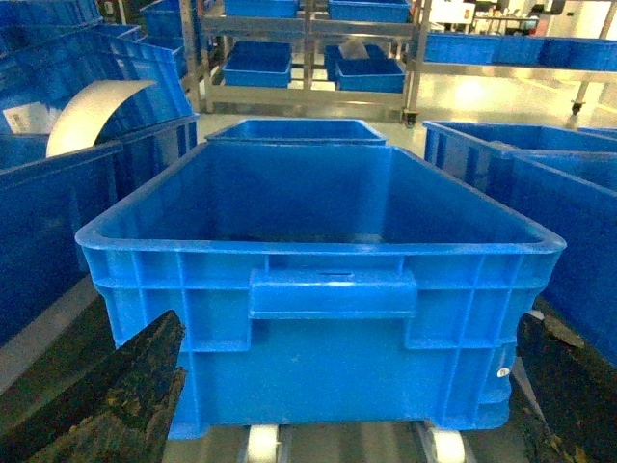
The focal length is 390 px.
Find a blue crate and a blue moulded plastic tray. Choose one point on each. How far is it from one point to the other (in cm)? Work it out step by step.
Blue crate: at (566, 192), depth ≈ 47.0 cm
Blue moulded plastic tray: at (343, 284), depth ≈ 23.7 cm
Difference across the image ≈ 29.6 cm
Depth difference = 47.0 - 23.7 = 23.3 cm
Total distance = √(difference across the image² + depth difference²) = √(29.6² + 23.3²) = 37.7 cm
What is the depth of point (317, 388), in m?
0.289
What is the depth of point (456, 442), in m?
0.306
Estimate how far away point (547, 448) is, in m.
0.086
